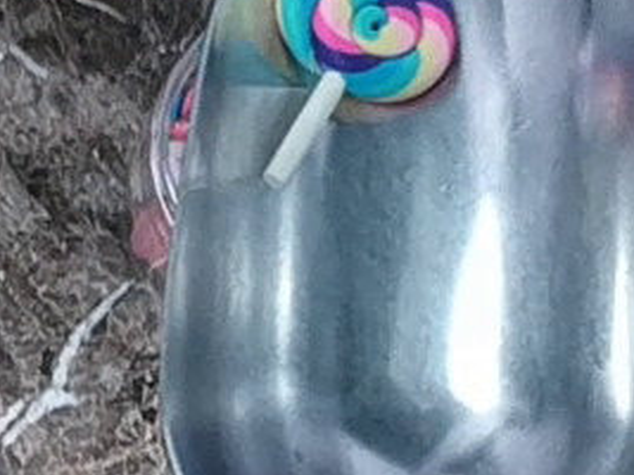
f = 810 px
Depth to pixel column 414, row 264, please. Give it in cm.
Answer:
11.3
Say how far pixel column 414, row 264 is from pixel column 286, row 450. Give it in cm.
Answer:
3.1
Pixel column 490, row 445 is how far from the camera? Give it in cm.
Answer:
10.7
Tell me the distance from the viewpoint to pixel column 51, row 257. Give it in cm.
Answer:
27.0
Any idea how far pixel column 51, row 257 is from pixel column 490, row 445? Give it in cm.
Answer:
20.1
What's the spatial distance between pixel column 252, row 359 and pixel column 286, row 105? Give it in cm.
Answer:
3.5
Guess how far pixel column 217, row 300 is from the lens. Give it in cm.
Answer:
10.2
